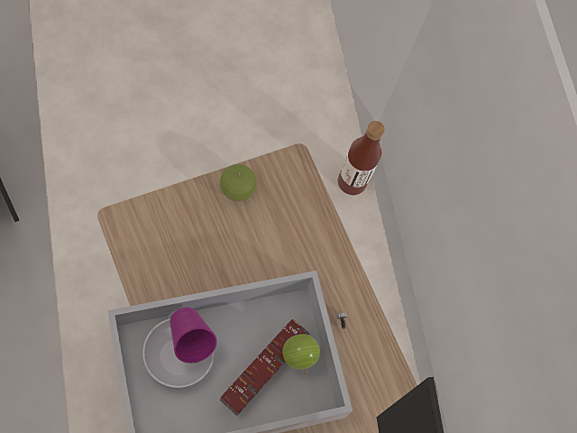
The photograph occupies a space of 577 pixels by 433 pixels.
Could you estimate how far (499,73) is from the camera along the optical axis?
6.190ft

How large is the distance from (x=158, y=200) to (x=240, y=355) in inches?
13.49

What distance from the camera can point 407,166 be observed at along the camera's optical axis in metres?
2.587

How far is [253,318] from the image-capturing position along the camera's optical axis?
1.638 metres

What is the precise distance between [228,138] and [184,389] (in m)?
0.511

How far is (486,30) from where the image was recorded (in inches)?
75.83

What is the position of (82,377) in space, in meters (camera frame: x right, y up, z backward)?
(-0.366, -0.286, -1.565)

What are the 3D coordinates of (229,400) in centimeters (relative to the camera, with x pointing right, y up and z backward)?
(-10.3, -32.1, -154.1)

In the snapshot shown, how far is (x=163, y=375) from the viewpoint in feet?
5.141

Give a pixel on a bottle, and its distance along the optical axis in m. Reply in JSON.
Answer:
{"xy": [361, 160], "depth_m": 1.624}

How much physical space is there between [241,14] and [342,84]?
10.47 inches

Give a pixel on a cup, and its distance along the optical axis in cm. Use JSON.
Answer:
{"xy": [194, 340], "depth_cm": 156.0}

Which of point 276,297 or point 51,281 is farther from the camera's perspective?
point 51,281

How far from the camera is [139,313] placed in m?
1.562

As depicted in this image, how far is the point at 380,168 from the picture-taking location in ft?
9.244

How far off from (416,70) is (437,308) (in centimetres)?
66.3

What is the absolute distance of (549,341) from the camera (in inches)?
71.52

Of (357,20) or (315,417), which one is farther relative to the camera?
(357,20)
